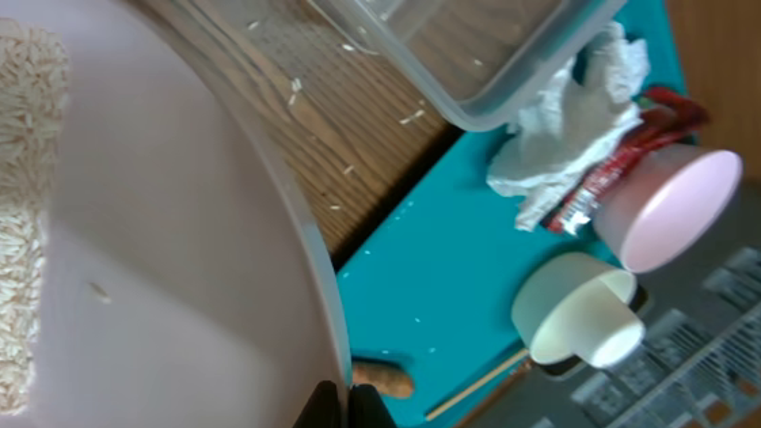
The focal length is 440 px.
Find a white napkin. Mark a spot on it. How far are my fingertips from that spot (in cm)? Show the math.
Where the fingertips would meet: at (341, 402), depth ≈ 9.5 cm
White napkin: at (578, 117), depth ≈ 26.1 cm
Forward = object depth - fingertip depth = 26.1 - 9.5 = 16.6 cm
Right of the fingertips ≈ 13.9 cm
Down from the fingertips ≈ -11.0 cm
Total distance = √(forward² + right² + down²) = √(16.6² + 13.9² + (-11.0)²) = 24.3 cm
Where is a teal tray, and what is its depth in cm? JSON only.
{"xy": [433, 276], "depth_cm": 36.7}
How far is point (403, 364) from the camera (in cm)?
42.9
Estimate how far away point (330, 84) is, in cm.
23.9
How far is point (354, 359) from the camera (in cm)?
39.5
